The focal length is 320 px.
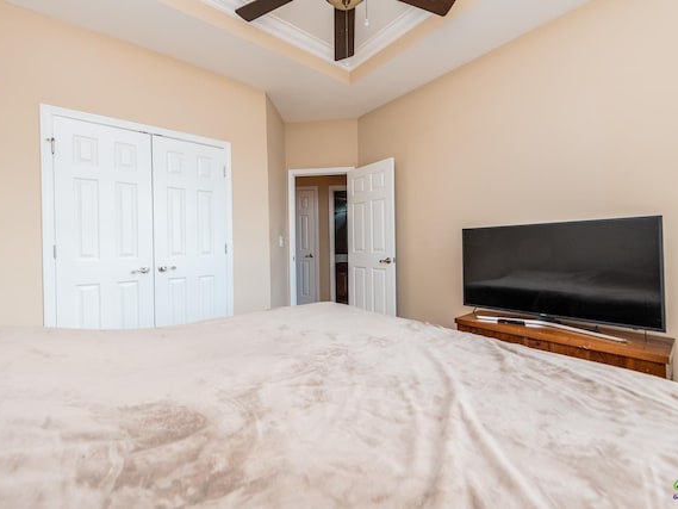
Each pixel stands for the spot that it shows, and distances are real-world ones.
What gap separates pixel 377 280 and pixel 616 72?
8.18 feet

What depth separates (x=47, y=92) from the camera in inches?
84.6

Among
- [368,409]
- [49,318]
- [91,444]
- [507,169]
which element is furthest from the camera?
[507,169]

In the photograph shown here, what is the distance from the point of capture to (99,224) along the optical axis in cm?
236

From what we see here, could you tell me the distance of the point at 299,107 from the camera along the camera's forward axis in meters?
3.71

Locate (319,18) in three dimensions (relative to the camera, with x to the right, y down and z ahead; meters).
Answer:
(-0.16, -1.89, 2.59)

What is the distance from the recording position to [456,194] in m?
3.04

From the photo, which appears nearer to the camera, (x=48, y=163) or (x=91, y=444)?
(x=91, y=444)

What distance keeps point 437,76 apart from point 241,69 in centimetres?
184

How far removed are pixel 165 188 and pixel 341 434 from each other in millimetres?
2689

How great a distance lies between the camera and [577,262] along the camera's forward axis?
210 centimetres

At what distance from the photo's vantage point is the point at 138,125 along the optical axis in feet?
8.29

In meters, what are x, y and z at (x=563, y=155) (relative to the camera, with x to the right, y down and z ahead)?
(1.59, -0.70, 2.36)

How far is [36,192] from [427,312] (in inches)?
131

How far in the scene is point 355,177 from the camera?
3.87 m

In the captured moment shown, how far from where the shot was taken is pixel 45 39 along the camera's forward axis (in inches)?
84.9

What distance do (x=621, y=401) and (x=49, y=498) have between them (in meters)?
1.08

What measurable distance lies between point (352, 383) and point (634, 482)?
54 centimetres

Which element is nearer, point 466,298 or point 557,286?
point 557,286

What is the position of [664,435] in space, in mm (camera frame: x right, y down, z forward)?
(593, 331, 610)

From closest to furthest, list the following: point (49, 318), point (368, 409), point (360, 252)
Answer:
point (368, 409) → point (49, 318) → point (360, 252)

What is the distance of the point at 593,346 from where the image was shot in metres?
1.90

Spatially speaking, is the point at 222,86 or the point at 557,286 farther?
the point at 222,86
